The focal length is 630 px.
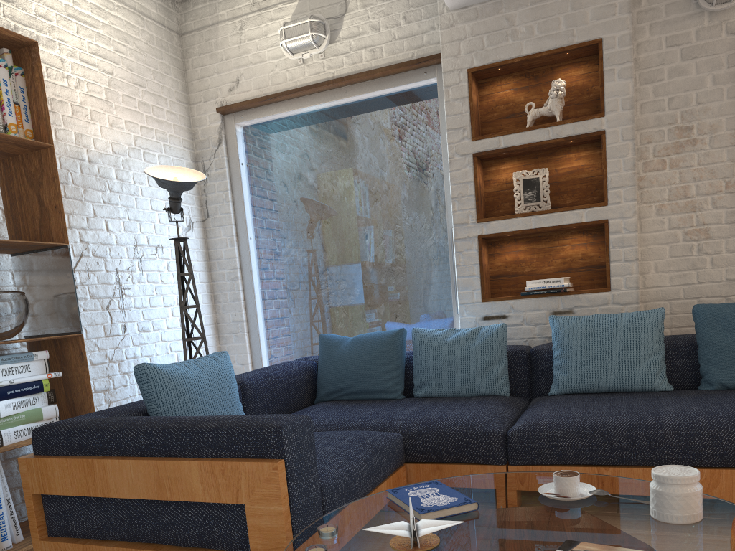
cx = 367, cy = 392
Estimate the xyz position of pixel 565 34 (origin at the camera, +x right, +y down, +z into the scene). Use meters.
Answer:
(1.01, -1.81, 3.17)

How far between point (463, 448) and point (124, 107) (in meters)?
2.87

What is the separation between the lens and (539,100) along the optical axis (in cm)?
343

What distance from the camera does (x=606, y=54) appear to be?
3.12 meters

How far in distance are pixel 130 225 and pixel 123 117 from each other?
634 millimetres

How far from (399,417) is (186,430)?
117 cm

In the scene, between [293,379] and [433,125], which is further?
[433,125]

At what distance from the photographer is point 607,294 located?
330 centimetres

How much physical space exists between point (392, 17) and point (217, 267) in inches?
75.8

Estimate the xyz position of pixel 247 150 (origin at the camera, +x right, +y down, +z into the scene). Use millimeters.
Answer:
(-813, -1645, 4254)

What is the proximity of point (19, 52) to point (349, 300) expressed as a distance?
86.0 inches

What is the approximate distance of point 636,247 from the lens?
321 centimetres

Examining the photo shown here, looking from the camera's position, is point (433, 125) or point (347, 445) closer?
point (347, 445)

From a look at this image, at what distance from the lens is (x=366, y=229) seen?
4.03 m

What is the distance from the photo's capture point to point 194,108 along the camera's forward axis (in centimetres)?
424

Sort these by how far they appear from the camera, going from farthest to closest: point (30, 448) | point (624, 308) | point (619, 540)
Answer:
point (624, 308)
point (30, 448)
point (619, 540)

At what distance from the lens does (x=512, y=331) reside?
3517 mm

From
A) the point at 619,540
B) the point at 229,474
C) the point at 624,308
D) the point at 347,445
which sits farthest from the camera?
the point at 624,308

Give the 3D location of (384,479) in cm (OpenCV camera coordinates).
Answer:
(7, 35, 250)

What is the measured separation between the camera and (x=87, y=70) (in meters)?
3.45

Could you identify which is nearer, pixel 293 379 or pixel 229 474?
pixel 229 474

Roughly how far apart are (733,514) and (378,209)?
3041 millimetres

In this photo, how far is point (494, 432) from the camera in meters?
2.57
